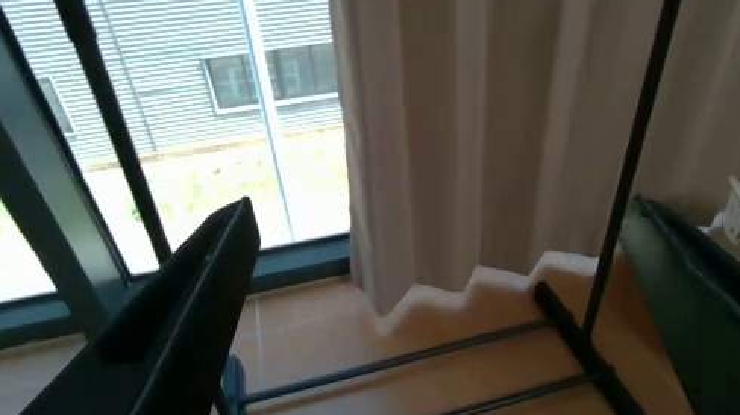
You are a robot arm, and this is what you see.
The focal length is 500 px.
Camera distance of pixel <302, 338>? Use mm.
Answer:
The camera is 1183 millimeters from pixel <302, 338>.
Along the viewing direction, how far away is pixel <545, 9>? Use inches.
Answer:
Looks like 35.6 inches.
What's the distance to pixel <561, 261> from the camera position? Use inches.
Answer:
Looks like 49.8 inches.
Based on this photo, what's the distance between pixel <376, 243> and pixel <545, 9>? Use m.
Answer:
Looks like 0.557 meters.
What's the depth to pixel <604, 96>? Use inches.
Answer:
Close to 40.3 inches.
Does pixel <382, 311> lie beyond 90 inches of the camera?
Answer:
No.
